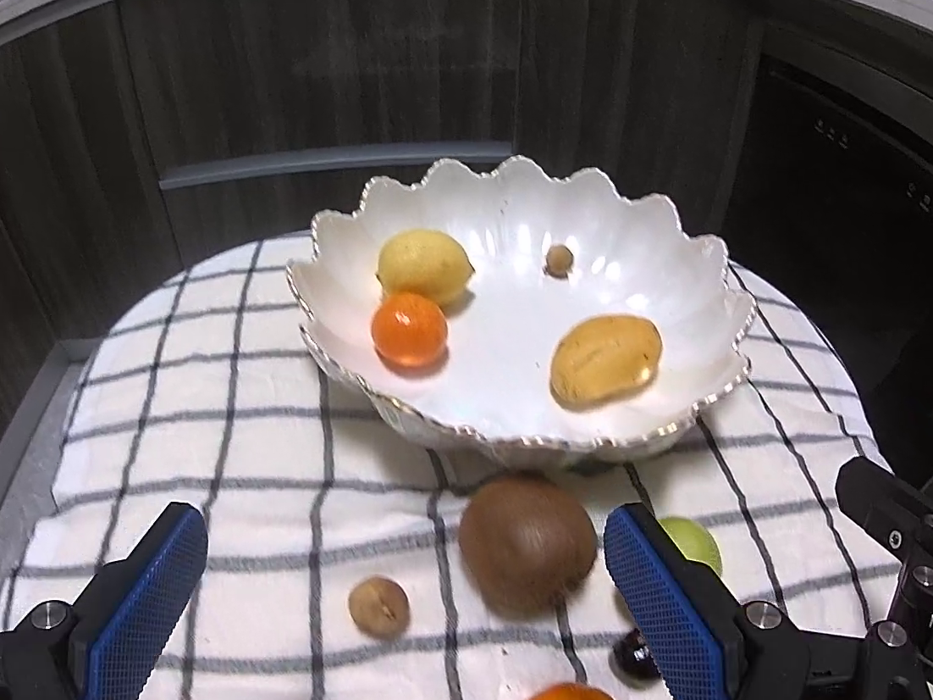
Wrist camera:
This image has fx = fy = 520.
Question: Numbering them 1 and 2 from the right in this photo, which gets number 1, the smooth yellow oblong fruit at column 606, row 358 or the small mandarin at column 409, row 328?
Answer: the smooth yellow oblong fruit

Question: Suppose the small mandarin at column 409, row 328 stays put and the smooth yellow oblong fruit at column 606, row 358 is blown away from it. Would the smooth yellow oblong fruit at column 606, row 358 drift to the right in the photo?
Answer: yes

